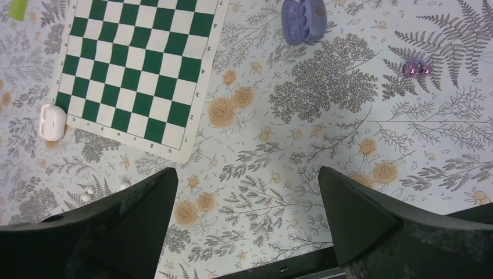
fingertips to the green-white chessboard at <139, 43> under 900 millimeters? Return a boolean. True
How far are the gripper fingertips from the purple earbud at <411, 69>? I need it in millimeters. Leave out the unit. 275
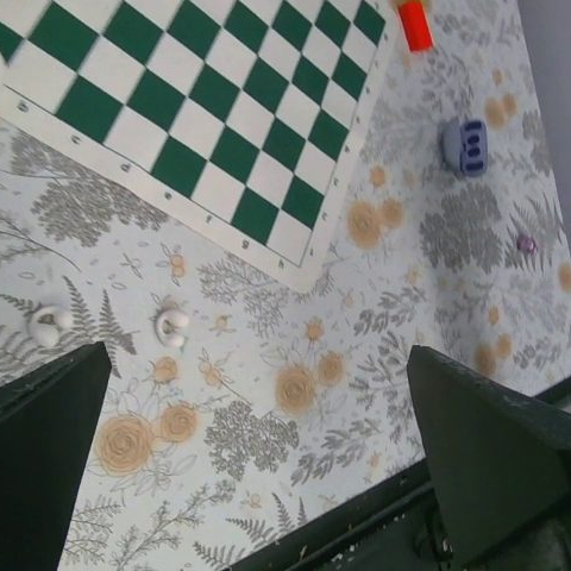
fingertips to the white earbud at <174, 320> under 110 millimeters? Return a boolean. False
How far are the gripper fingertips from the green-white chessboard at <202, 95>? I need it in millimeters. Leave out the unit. 314
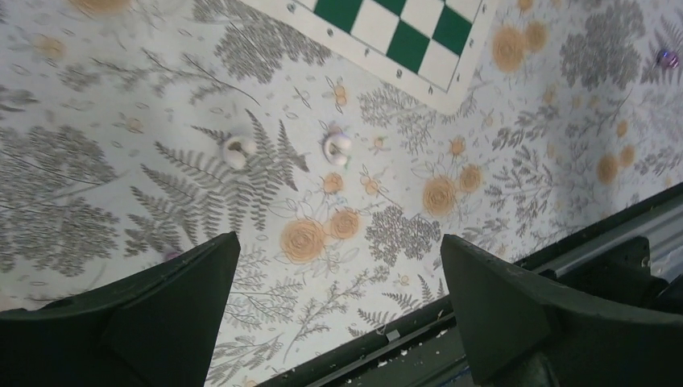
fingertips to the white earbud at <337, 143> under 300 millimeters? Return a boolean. True
